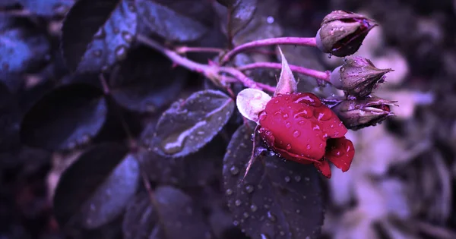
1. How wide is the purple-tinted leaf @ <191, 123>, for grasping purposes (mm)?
18 millimetres.
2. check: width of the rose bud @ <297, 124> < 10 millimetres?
No.
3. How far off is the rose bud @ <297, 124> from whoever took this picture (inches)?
5.9 inches.
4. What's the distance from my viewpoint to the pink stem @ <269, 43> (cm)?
17.2 centimetres.
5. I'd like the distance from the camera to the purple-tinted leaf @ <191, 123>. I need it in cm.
18.6 centimetres.
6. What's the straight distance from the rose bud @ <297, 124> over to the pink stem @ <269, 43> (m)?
0.033 metres.
